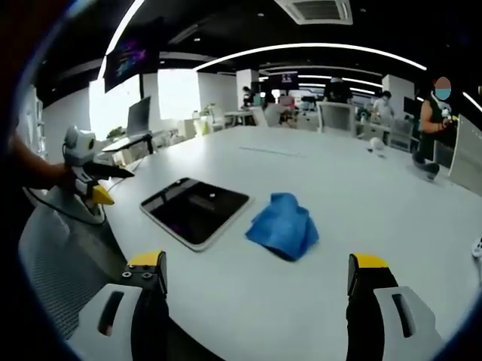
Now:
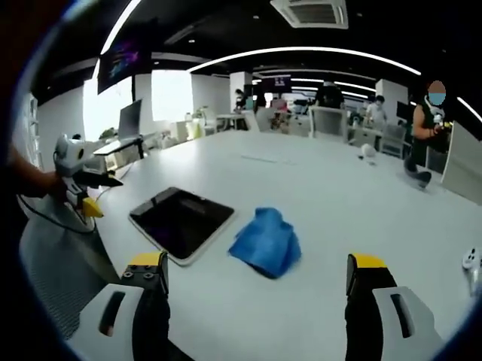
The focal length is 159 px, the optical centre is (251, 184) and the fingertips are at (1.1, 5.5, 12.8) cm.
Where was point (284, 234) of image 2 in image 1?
[301, 218]
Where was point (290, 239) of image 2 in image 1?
[307, 223]
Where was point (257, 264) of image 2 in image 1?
[274, 246]
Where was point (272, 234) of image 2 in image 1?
[289, 217]
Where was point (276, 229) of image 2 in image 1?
[293, 213]
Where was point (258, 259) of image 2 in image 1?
[276, 242]
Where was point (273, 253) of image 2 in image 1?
[291, 236]
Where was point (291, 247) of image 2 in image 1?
[309, 231]
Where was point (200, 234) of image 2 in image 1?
[214, 221]
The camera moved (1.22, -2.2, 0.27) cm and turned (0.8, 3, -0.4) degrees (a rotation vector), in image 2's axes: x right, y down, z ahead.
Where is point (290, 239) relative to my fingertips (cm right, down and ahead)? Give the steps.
In image 1: (307, 223)
Lens distortion: too large to triangulate
Depth by eye ≈ 23.4 cm
Right of the camera ≈ 6.1 cm
Down from the camera ≈ 8.7 cm
Offset = (right, down, depth) − fingertips = (6.1, 8.7, 23.4) − (1.1, 5.5, 12.8) = (5.0, 3.2, 10.6) cm
Would the fingertips close on that exact spot? no
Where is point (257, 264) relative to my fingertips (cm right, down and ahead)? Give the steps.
In image 1: (274, 246)
Lens distortion: too large to triangulate
Depth by eye ≈ 20.0 cm
Right of the camera ≈ 0.8 cm
Down from the camera ≈ 11.1 cm
Offset = (right, down, depth) − fingertips = (0.8, 11.1, 20.0) − (1.1, 5.5, 12.8) = (-0.3, 5.6, 7.2) cm
Would the fingertips close on that exact spot? no
